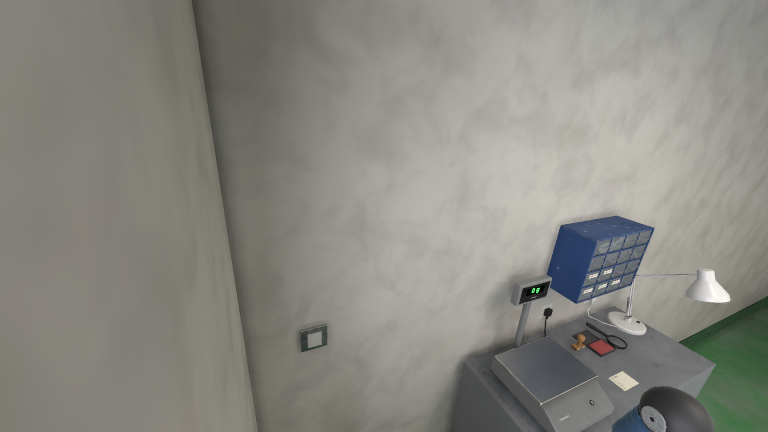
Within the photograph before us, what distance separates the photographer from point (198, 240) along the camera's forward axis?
0.37 metres

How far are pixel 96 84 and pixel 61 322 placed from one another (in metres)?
0.12

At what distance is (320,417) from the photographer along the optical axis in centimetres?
111.6

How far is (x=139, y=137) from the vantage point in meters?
0.21

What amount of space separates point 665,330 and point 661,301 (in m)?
0.47

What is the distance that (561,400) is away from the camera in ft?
3.56

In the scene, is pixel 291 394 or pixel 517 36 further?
pixel 291 394

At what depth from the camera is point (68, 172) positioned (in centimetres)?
12.0

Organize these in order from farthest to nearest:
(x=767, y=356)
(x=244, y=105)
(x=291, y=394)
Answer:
(x=767, y=356)
(x=291, y=394)
(x=244, y=105)

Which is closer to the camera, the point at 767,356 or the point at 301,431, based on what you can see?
the point at 301,431

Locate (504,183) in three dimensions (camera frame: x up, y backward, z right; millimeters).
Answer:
(117, -1077, 432)

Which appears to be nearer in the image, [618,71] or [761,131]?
[618,71]

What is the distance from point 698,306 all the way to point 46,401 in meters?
3.64

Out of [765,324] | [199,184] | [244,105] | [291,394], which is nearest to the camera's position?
[199,184]

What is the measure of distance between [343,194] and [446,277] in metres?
0.54

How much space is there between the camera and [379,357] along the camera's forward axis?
113.2cm

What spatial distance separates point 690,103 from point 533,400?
1496 mm

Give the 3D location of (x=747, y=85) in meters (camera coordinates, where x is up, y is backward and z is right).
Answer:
(0.665, -1.531, 1.853)

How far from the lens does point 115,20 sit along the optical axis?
187 millimetres

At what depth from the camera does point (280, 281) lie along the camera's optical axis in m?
0.85

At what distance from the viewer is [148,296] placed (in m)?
0.19

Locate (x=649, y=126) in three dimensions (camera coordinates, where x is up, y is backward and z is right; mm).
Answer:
(391, -1313, 1161)

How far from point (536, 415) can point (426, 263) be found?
2.240 ft
